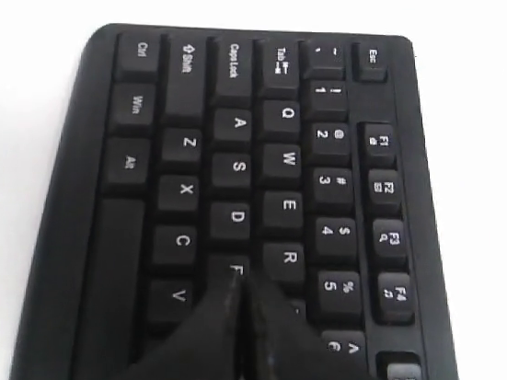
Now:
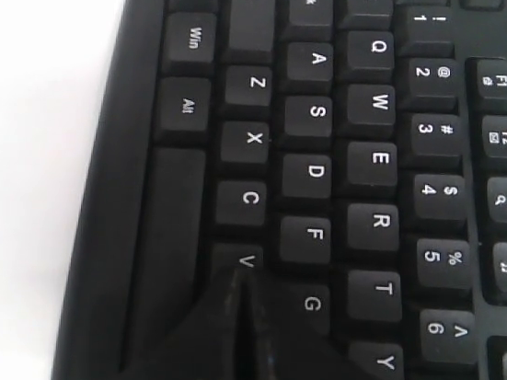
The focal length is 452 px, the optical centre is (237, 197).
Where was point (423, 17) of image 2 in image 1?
[323, 90]
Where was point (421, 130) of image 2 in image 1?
[321, 181]
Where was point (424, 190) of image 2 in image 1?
[324, 231]
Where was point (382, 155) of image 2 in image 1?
[290, 203]
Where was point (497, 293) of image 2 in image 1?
[382, 315]
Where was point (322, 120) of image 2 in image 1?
[243, 173]
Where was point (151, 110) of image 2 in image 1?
[98, 166]
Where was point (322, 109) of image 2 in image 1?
[243, 165]
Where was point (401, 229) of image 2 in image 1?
[306, 264]
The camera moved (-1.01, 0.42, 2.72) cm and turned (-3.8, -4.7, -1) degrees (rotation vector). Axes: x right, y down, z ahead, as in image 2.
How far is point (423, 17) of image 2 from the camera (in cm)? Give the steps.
Same point in image 1: (323, 90)
Lens distortion: small
With the camera's turn undone = (323, 90) rotated by (3.8, 4.7, 1) degrees = (366, 57)
Shift in x = 366 - 423 = -57 px
Pixels from centre = 366 - 237 = 129 px
Depth = (focal length × move right - pixels from centre × move ahead) / shift = (452 × (-1.01) - 129 × 2.72) / (-57) = (-456.52 - 350.88) / (-57) = -807.4 / (-57) = 14.2 cm
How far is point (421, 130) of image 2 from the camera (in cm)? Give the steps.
Same point in image 1: (321, 181)
Lens distortion: small
With the camera's turn undone = (321, 181) rotated by (3.8, 4.7, 1) degrees = (361, 152)
Shift in x = 361 - 421 = -60 px
Pixels from centre = 361 - 237 = 124 px
Depth = (focal length × move right - pixels from centre × move ahead) / shift = (452 × (-1.01) - 124 × 2.72) / (-60) = (-456.52 - 337.28) / (-60) = -793.8 / (-60) = 13.2 cm
